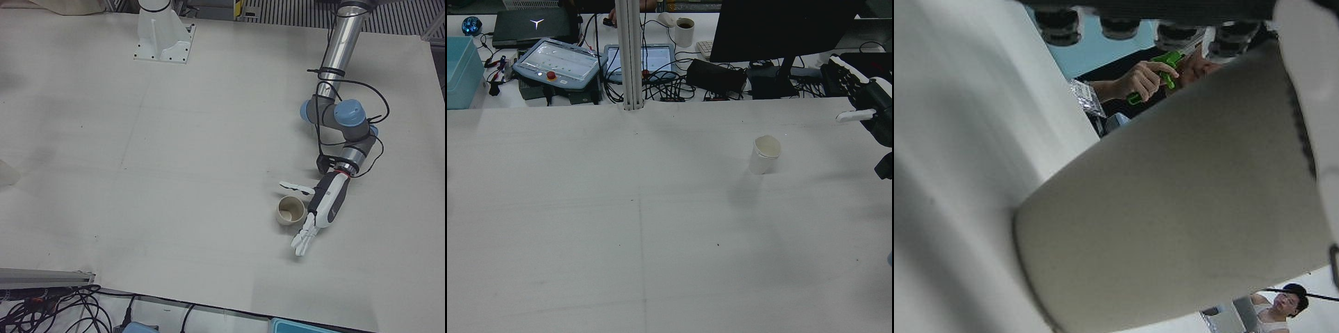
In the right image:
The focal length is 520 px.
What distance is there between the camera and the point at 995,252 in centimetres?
15.7

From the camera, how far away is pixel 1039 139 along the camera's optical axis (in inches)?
10.65

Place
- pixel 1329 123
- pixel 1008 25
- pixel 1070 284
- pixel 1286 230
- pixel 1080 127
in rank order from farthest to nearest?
pixel 1080 127
pixel 1008 25
pixel 1070 284
pixel 1286 230
pixel 1329 123

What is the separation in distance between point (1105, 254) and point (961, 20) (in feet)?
0.473

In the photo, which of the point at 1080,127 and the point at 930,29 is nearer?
the point at 930,29

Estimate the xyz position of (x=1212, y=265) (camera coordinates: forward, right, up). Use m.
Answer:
(0.132, 0.024, -0.025)

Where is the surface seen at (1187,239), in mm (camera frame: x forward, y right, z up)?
(130, 18, -18)

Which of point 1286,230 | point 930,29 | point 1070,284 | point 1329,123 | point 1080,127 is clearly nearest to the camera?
point 1329,123

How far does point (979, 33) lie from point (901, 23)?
8.6 cm

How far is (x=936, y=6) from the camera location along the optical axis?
21.1 centimetres

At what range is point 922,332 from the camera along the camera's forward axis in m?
0.108

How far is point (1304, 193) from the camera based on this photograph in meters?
0.119

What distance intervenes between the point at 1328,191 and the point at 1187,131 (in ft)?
0.160

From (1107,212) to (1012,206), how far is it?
6.0cm

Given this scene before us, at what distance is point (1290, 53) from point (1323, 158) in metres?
0.017

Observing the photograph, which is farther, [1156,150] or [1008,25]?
[1008,25]

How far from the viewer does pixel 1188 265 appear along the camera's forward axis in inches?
5.26

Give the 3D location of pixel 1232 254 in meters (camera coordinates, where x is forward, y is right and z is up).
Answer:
(0.129, 0.029, -0.022)

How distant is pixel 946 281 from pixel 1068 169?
5.0 centimetres

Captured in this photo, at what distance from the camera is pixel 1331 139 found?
78mm

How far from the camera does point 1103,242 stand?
14.3cm

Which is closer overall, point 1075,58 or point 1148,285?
point 1148,285

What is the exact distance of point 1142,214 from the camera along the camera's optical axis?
134mm
